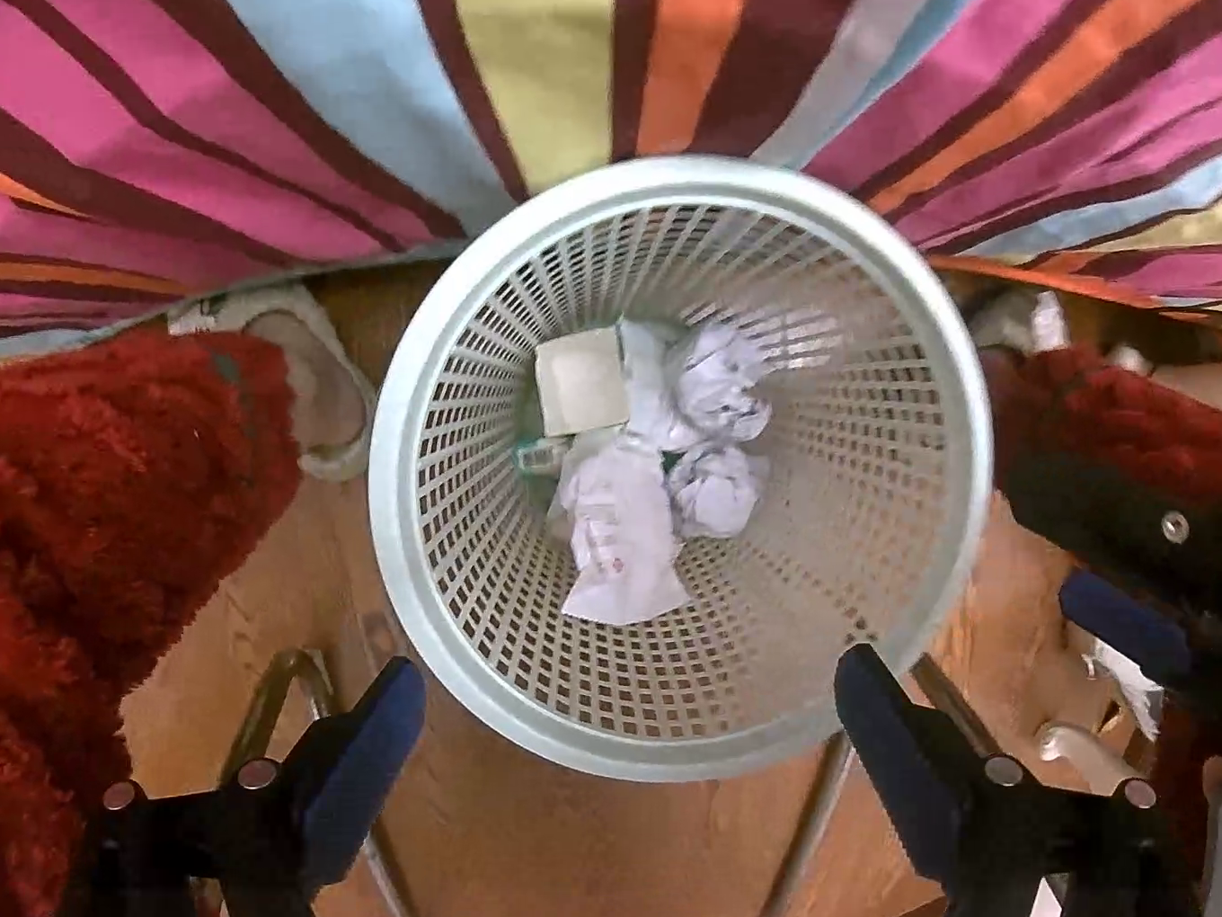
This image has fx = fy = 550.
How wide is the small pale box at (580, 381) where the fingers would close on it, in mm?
Around 51mm across.

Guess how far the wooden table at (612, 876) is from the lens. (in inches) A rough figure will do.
20in.

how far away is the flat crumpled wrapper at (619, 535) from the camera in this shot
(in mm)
I'd estimate 291mm.

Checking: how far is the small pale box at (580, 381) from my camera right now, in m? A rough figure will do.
About 0.31m from the camera.

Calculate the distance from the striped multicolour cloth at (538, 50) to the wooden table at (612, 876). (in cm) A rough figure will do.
Just about 66cm.

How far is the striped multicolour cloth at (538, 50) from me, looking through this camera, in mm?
Maybe 86mm.

